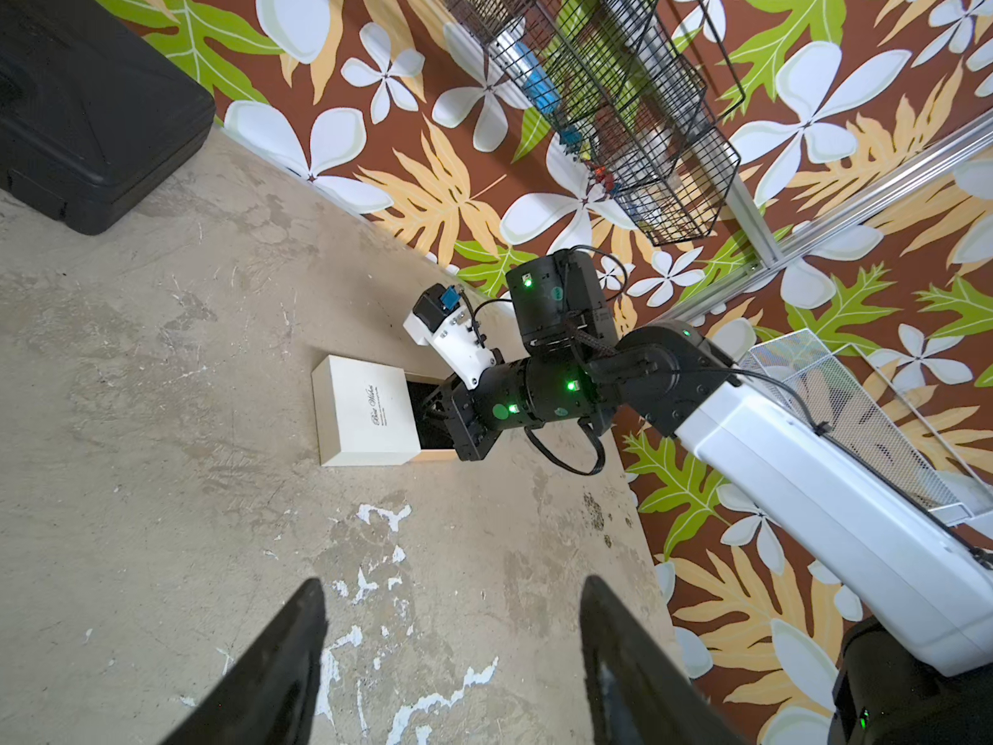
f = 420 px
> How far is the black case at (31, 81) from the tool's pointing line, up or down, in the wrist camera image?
123 mm up
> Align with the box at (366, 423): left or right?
left
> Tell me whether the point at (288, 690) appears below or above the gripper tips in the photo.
below
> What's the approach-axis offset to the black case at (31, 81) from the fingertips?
about 281 mm
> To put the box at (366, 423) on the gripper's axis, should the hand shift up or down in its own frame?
down
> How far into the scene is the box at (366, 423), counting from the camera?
about 388 mm
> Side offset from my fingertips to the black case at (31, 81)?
298 mm to the left
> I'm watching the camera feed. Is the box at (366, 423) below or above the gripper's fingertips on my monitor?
above
